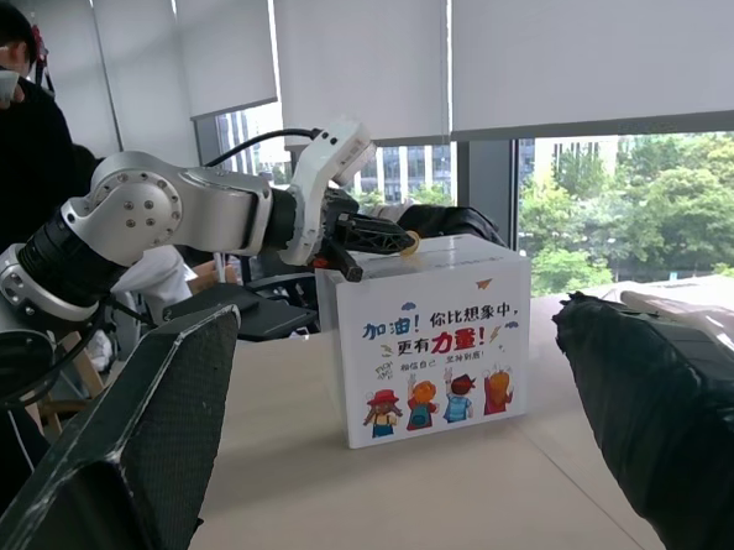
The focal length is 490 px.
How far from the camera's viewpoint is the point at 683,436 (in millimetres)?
65

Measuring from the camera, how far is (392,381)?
378mm

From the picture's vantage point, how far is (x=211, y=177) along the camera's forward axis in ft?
1.080

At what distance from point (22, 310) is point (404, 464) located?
0.914 feet

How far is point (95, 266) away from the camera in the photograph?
310mm

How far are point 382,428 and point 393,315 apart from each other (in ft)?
0.295

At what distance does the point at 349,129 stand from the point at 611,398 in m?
0.309

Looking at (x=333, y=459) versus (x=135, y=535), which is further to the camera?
(x=333, y=459)

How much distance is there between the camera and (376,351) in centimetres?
37.1

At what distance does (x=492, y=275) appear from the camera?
38.4 centimetres

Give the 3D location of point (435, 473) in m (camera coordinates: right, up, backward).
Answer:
(0.048, -0.140, -0.345)

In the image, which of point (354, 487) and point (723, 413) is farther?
point (354, 487)

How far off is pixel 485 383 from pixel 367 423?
100 mm

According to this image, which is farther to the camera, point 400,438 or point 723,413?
point 400,438

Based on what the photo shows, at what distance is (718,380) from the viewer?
0.212 ft

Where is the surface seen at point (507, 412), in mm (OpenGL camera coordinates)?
(115, -113, -404)

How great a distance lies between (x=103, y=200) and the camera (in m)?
0.294

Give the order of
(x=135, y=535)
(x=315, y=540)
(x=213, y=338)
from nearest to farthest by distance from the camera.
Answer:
(x=135, y=535) < (x=213, y=338) < (x=315, y=540)

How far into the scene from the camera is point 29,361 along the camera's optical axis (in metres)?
0.311

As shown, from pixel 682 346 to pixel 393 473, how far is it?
0.308 metres

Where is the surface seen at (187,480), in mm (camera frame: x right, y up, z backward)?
(-27, -31, -72)

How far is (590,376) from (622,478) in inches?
0.70

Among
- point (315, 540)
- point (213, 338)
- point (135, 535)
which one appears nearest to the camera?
point (135, 535)
